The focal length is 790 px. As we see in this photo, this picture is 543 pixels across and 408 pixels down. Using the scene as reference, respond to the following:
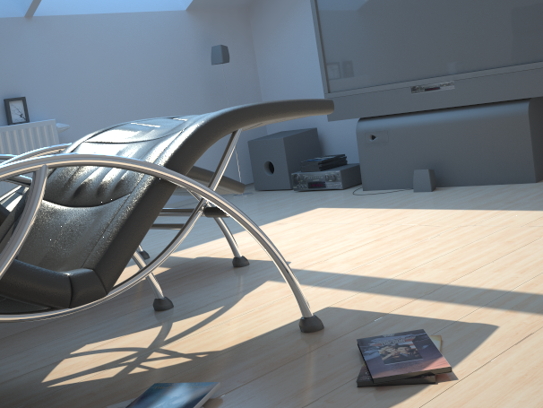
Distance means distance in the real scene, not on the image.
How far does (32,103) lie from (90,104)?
17.3 inches

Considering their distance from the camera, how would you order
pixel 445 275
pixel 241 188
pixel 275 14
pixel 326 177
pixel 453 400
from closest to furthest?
1. pixel 453 400
2. pixel 445 275
3. pixel 241 188
4. pixel 326 177
5. pixel 275 14

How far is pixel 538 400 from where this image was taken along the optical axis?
1734 mm

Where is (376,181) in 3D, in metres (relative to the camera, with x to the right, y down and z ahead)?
(0.71, -0.15, 5.33)

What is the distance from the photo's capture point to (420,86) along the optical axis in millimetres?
5025

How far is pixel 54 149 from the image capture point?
293cm

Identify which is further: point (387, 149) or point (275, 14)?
point (275, 14)

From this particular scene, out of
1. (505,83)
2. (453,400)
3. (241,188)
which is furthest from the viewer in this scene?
(505,83)

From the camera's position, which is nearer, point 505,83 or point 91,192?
point 91,192

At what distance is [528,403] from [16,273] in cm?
117

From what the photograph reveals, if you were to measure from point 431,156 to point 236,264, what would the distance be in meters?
1.97

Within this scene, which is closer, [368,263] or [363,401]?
[363,401]

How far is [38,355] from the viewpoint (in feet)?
8.72

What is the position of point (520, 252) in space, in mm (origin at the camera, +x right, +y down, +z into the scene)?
(946, 182, 3046)

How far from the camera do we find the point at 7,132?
501 centimetres

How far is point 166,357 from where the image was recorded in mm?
2429

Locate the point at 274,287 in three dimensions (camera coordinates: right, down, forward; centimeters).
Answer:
(1, 32, 309)

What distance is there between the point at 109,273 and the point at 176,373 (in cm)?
42

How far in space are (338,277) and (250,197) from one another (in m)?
2.96

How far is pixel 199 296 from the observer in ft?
10.3

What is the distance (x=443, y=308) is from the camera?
2484mm

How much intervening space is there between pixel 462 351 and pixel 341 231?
196 cm

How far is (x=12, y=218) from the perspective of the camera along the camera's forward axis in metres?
2.52
